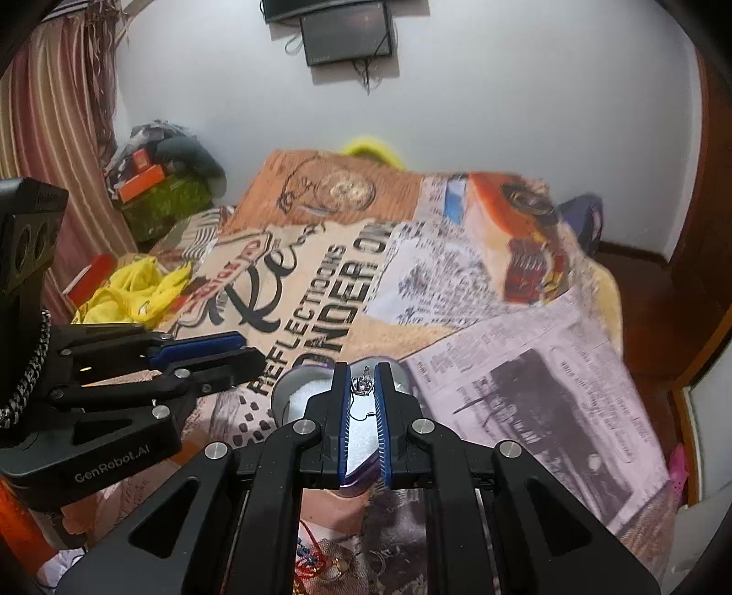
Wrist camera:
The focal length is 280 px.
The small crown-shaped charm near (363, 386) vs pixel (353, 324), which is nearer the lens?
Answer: small crown-shaped charm near (363, 386)
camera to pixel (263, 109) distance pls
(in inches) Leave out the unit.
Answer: 46.2
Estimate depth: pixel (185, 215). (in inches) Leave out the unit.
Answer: 54.3
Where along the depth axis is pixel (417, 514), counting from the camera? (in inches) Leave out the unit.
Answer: 5.3
